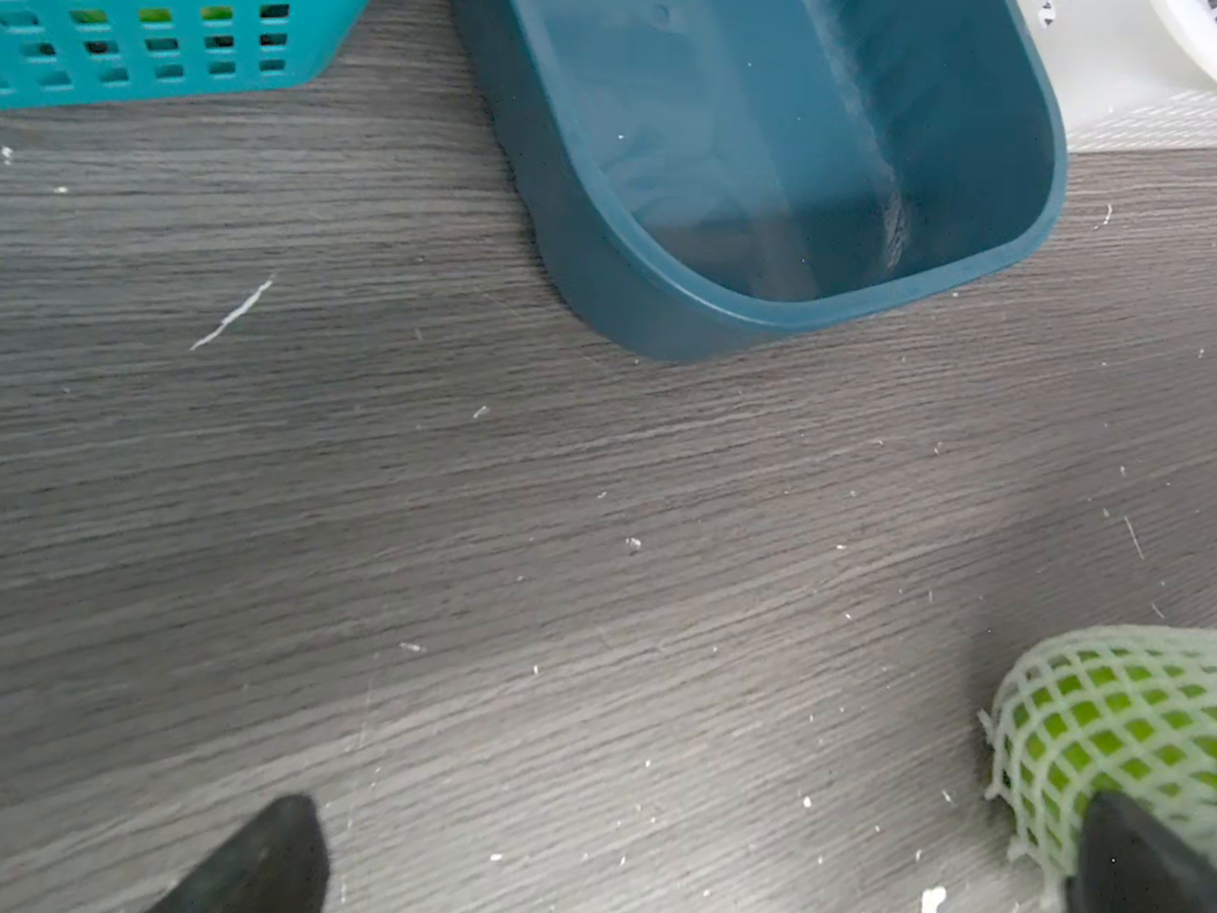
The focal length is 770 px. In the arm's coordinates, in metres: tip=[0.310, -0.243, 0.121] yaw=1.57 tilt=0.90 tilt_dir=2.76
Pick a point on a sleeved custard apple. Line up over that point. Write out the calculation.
Sleeved custard apple: pixel (1164, 756)
Spot straight below the gripper: (496, 774)
Gap right in the image: about 0.150 m
Gap up in the image: about 0.002 m
Image right, in the arm's axes = (cos(yaw), sin(yaw)) = (cos(1.57), sin(1.57)) = (0.001, 1.000)
Image up, in the arm's axes = (-sin(yaw), cos(yaw)) = (-1.000, 0.001)
Move = gap right * image right + gap up * image up = 0.150 * (0.001, 1.000) + 0.002 * (-1.000, 0.001) = (-0.002, 0.150) m
New position = tip + move = (0.310, -0.243) + (-0.002, 0.150) = (0.308, -0.093) m
Distance to move = sqrt((-0.002)^2 + 0.150^2) = 0.150 m
Lined up to begin with (within 0.02 m)? 0.150 >= 0.02, so no
